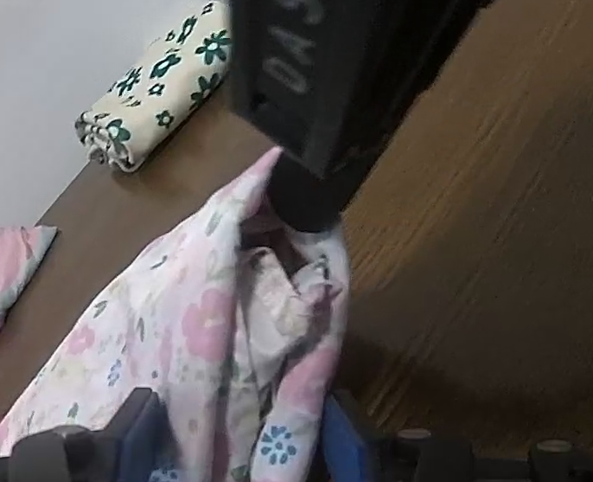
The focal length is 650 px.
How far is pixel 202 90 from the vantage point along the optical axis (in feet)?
1.708

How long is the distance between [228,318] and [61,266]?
0.386m

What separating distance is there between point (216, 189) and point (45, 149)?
404 mm

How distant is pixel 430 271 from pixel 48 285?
1.207ft

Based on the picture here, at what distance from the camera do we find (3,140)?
670 mm

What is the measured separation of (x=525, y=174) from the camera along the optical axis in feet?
0.673

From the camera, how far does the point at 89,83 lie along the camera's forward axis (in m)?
0.707

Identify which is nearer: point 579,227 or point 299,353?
point 299,353

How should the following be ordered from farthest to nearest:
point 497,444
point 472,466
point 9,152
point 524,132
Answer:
point 9,152
point 524,132
point 497,444
point 472,466

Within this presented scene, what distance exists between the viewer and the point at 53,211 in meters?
0.650

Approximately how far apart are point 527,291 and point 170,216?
0.270 m

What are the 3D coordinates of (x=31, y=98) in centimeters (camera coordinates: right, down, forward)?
(-30.0, -16.5, 67.8)

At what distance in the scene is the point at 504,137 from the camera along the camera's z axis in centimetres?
22.6

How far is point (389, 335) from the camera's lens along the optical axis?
19.9 centimetres

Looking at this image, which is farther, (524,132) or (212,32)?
(212,32)

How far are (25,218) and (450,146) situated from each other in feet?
1.918

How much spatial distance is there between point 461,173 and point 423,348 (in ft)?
0.244

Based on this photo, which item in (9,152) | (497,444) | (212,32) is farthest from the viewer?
(9,152)

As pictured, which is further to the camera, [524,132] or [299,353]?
[524,132]

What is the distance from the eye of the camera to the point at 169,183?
17.55 inches

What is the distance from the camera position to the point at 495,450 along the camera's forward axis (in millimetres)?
145

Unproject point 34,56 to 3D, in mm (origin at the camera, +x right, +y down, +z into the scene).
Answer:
(-297, -213, 670)

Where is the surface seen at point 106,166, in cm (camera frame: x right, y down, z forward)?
(-18.9, -7.5, 62.0)
